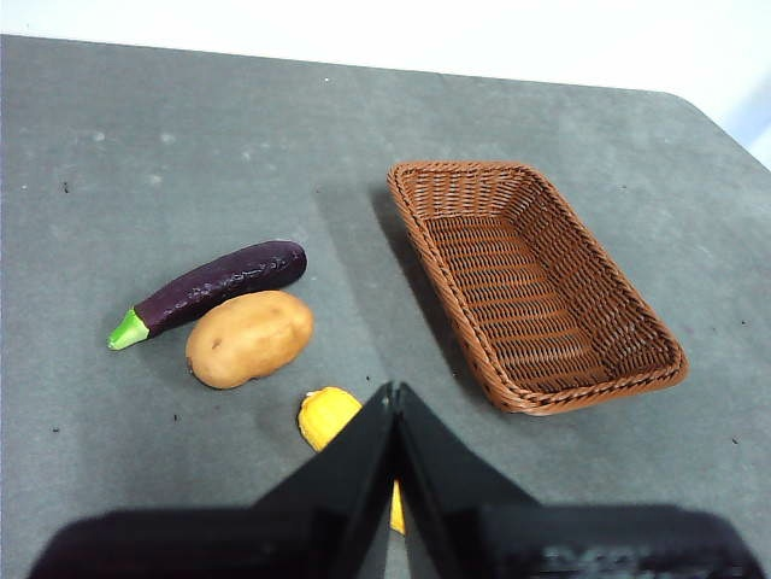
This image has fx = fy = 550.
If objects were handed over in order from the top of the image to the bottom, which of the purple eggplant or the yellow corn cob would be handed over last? The yellow corn cob
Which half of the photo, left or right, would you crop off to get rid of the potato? Left
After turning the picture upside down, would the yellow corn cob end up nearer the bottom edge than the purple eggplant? No
